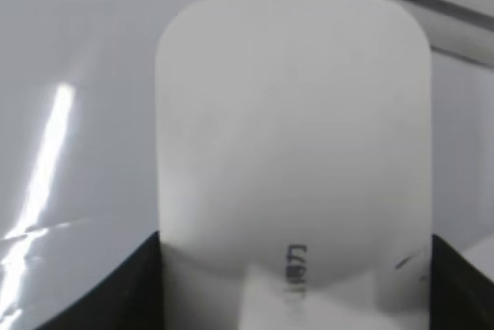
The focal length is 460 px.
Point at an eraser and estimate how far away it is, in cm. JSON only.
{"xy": [292, 143], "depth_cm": 10.0}
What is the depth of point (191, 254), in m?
0.103
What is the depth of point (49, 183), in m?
0.140
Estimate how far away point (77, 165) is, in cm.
13.8
